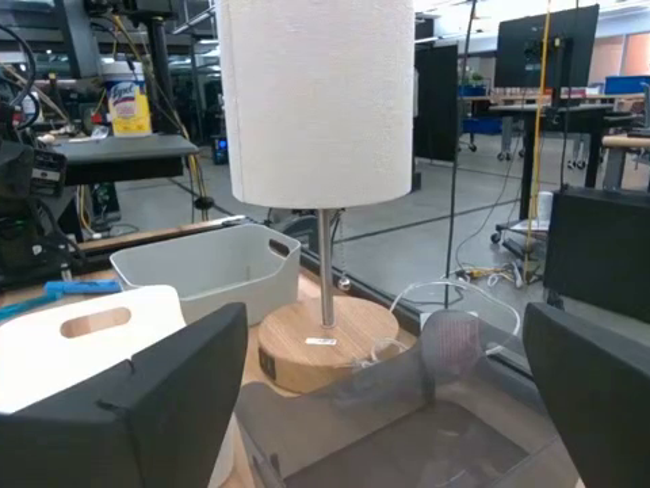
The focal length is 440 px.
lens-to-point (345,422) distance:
13.7 inches
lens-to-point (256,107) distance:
12.5 inches
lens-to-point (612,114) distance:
105.5 inches
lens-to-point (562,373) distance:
3.4 inches
